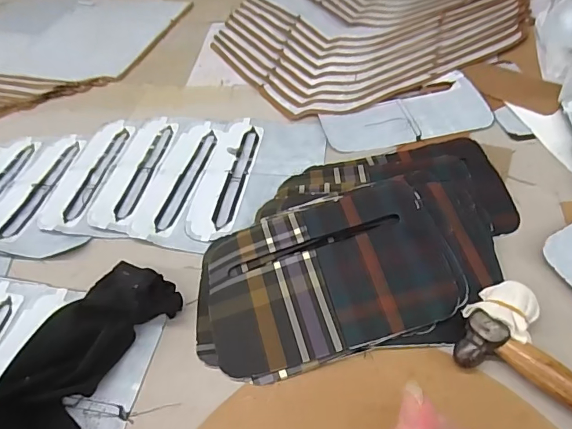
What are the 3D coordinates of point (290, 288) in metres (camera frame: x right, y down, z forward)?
(0.003, 0.060, 0.361)

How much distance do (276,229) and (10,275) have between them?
25.5 cm

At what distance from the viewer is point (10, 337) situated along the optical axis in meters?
0.366

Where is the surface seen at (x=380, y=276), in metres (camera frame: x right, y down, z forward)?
(0.075, 0.050, 0.355)

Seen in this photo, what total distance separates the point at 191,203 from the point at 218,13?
46.1 cm

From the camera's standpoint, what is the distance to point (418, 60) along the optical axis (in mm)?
601

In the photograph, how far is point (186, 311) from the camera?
378 millimetres

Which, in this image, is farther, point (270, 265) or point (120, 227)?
point (120, 227)

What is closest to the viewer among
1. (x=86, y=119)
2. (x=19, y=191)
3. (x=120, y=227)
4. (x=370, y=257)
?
(x=370, y=257)

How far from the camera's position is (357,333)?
1.104 ft

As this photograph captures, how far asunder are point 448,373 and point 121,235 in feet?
1.040

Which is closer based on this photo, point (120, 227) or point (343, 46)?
point (120, 227)

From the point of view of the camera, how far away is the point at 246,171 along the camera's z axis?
1.602 ft

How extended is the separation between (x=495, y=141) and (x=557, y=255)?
162 mm

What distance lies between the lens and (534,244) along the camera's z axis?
1.291 feet

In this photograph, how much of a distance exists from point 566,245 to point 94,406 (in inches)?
15.57

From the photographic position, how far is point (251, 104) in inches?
22.78

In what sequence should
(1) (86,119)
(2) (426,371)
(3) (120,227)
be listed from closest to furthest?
(2) (426,371) < (3) (120,227) < (1) (86,119)

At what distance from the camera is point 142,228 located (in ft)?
1.446

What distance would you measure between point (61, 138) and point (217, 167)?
0.720ft

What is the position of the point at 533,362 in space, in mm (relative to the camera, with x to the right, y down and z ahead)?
(169, 101, 304)

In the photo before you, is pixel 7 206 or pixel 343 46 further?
pixel 343 46

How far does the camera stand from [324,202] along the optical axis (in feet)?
1.334
